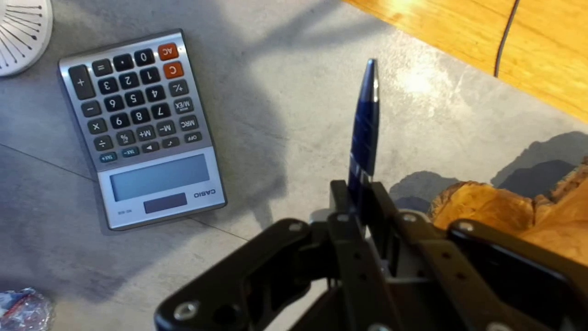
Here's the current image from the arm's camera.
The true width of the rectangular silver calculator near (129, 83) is 4 inches.
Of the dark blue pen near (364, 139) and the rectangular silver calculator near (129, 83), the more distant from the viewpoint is the rectangular silver calculator.
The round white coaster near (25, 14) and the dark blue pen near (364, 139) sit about 11 inches from each other.
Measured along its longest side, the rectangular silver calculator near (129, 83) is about 6 inches.
